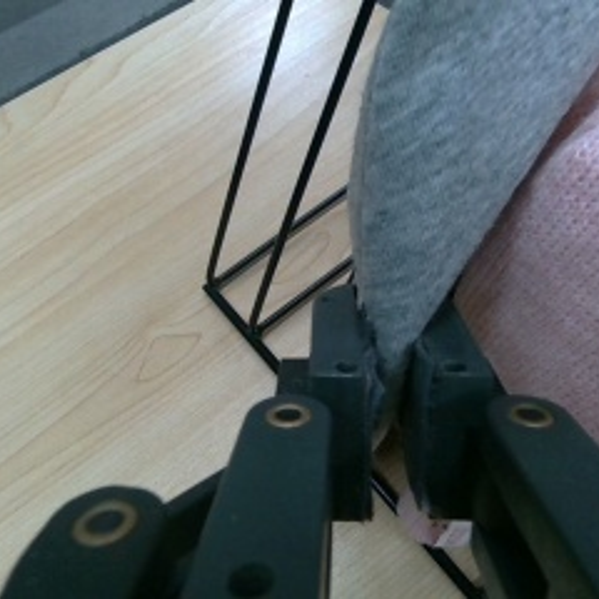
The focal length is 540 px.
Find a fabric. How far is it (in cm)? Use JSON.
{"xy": [485, 63], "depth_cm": 6.4}
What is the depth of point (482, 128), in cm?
6.8
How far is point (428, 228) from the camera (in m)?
0.076
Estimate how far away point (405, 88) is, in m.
0.066
